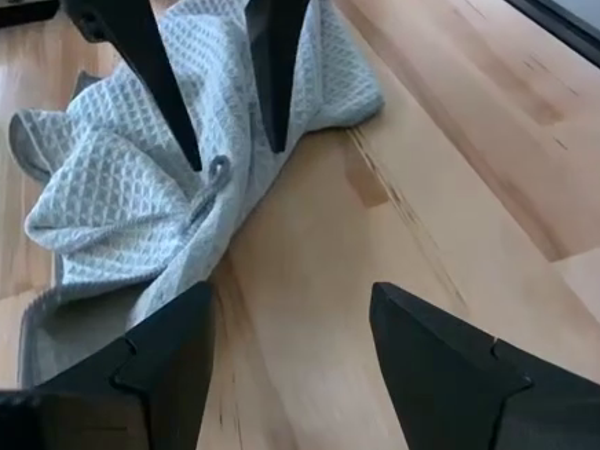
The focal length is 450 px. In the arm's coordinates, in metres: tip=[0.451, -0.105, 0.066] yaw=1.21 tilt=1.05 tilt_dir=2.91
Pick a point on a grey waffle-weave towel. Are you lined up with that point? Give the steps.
Grey waffle-weave towel: pixel (136, 218)
Going straight down, the gripper lands at: (332, 404)
Error right in the picture ≈ -0.089 m
Error up in the picture ≈ 0.092 m
Picture right, in the arm's axes = (cos(yaw), sin(yaw)) = (cos(1.21), sin(1.21)) = (0.353, 0.936)
Picture up, in the arm's axes = (-sin(yaw), cos(yaw)) = (-0.936, 0.353)
Move = error right * picture right + error up * picture up = -0.089 * (0.353, 0.936) + 0.092 * (-0.936, 0.353) = (-0.118, -0.051) m
Target = tip + move = (0.451, -0.105) + (-0.118, -0.051) = (0.333, -0.156) m
Length of the move = sqrt((-0.118)^2 + (-0.051)^2) = 0.129 m
Lined up (within 0.02 m)? 0.129 >= 0.02, so no
